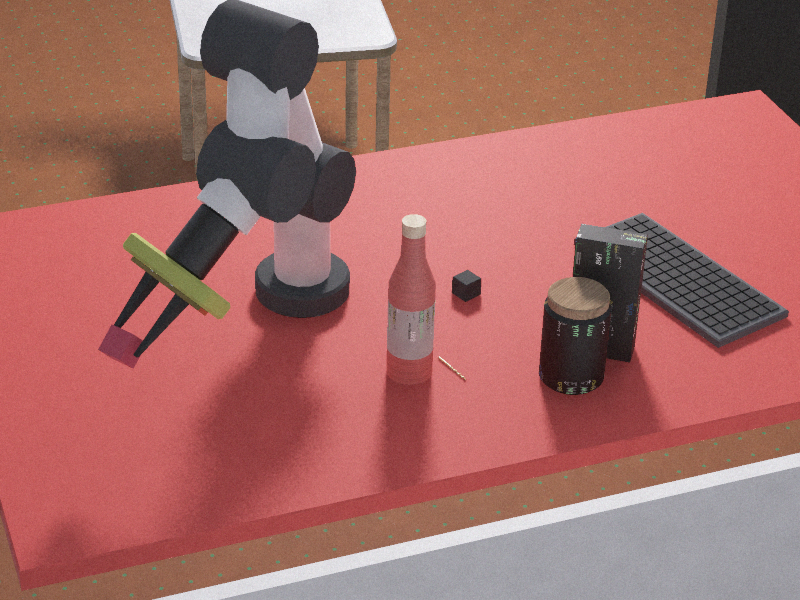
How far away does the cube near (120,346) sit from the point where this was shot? approx. 7.3 ft
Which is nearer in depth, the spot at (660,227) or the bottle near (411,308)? the bottle near (411,308)
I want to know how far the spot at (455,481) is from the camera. approx. 7.4 ft
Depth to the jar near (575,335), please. approx. 7.7 ft
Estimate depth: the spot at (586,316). approx. 7.6 ft
